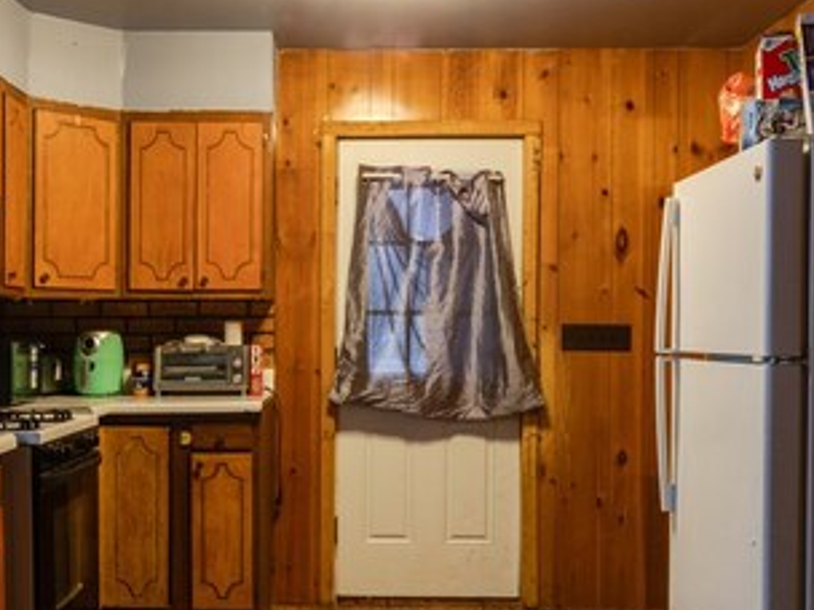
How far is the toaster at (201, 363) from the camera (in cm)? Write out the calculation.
Edge pixels: (153, 367), (249, 366)
True size ≈ 38.7 cm
Size in pixels = sqrt((249 - 153)^2 + (367 - 366)^2) = 96 px
Focal length ≈ 1040 px
Depth = focal length * true size / size in pixels = 1040 * 38.7 / 96 = 419.2 cm
